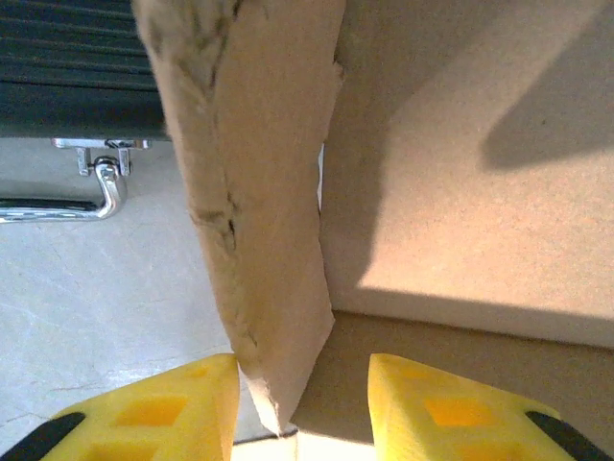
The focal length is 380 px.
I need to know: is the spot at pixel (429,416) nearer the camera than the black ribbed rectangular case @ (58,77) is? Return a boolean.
true
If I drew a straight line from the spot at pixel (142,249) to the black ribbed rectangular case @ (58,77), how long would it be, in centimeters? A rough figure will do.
10 cm
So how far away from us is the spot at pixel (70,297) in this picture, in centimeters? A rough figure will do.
18 cm
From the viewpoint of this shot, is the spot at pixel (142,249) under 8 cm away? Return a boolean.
false
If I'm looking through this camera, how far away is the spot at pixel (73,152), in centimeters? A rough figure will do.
17 cm
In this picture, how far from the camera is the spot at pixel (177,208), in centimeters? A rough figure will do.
19 cm
